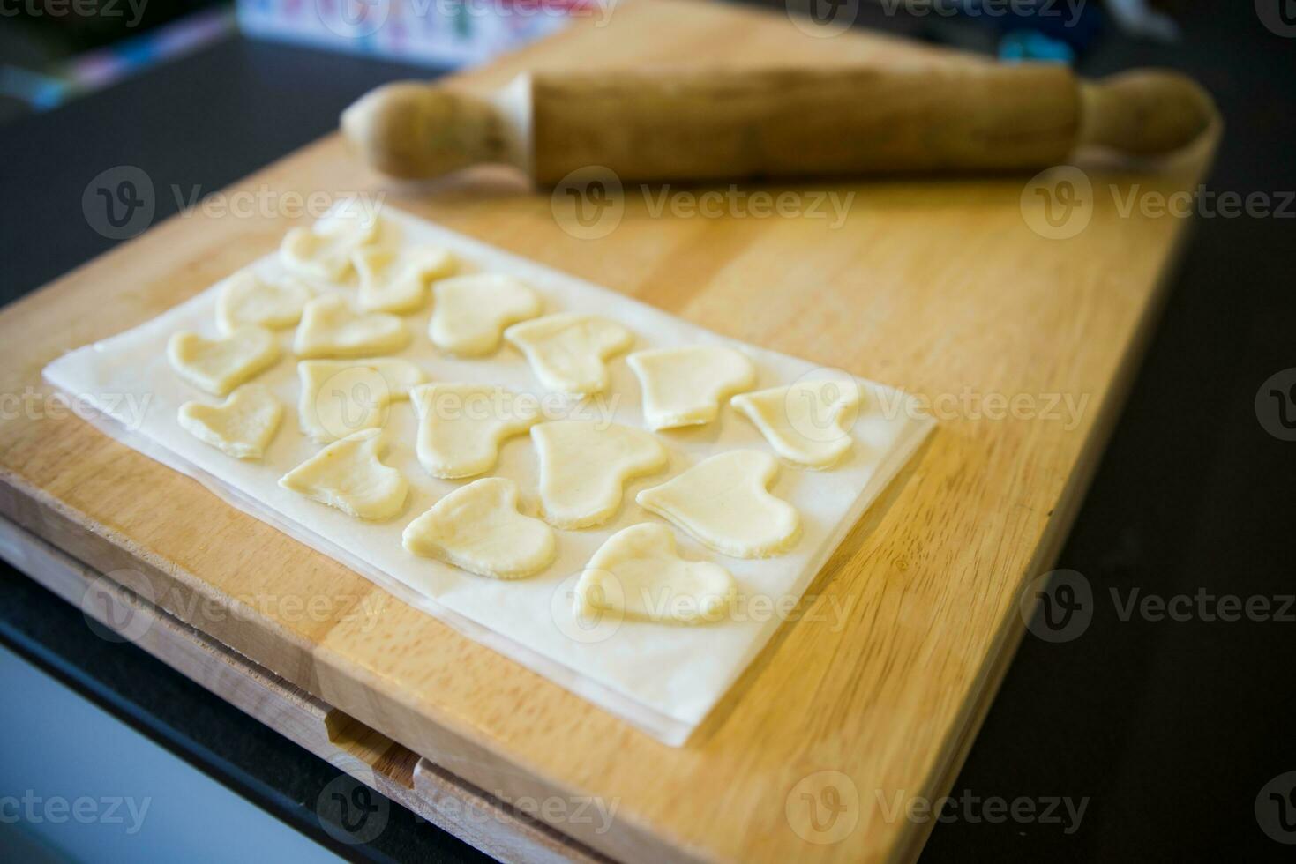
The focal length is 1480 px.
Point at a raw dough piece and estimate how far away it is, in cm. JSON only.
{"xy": [652, 580], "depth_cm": 46.5}
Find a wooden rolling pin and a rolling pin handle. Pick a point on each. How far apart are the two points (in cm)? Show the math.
Wooden rolling pin: pixel (776, 122), depth ≈ 67.7 cm
Rolling pin handle: pixel (1144, 112), depth ≈ 70.6 cm
Offset across the image ≈ 17.9 cm
Depth offset = 70.6 − 67.7 = 2.9 cm
Total distance = √(offset across the image² + depth offset²) = √(17.9² + 2.9²) = 18.1 cm
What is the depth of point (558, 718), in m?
0.436
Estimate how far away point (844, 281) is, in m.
0.633
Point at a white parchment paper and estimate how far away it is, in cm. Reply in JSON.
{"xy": [536, 602], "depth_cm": 46.0}
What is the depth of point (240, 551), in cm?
48.0
